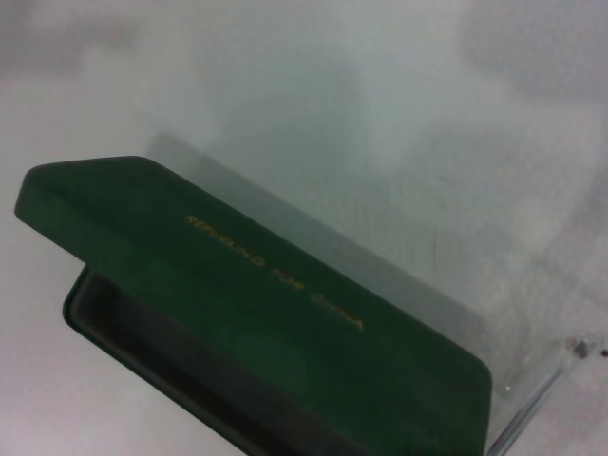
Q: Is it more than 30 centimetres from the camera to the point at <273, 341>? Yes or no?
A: no
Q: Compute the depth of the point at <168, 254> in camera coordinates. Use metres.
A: 0.17 metres
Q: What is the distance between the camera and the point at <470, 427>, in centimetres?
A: 16 centimetres
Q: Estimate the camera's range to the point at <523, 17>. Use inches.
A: 9 inches
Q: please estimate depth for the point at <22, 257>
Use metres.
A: 0.27 metres
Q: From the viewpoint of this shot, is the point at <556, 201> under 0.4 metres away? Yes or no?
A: yes
